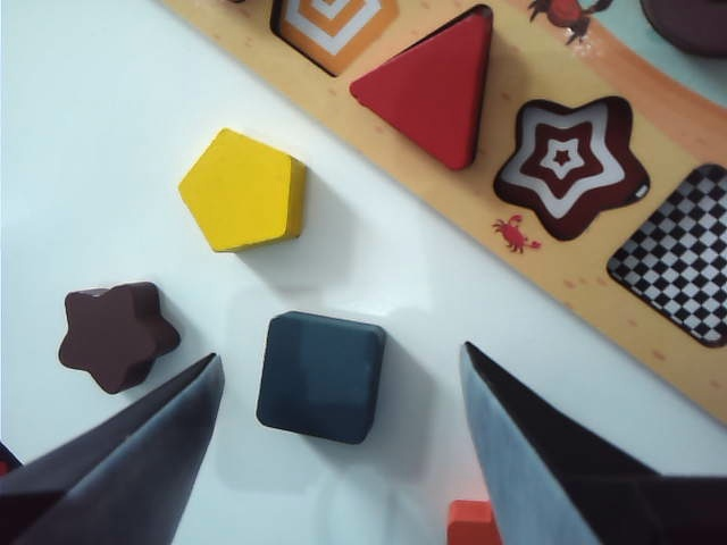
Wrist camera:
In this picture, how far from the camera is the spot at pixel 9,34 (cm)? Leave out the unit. 16.6
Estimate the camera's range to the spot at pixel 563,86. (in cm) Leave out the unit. 12.0
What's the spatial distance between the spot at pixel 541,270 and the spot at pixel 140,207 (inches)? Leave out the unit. 4.8
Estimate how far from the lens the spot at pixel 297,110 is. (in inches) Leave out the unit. 5.8
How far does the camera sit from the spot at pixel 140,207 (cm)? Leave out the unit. 16.3
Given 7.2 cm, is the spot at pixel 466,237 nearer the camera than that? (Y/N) N.
